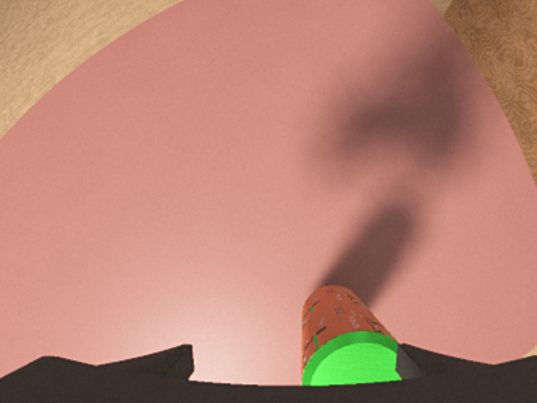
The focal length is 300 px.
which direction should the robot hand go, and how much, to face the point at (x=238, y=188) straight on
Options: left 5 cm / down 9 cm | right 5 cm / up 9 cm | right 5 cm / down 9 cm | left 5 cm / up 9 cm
left 5 cm / up 9 cm
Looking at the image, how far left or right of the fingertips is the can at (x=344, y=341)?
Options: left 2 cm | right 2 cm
right 2 cm
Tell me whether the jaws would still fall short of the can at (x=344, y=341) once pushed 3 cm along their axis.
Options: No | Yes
No
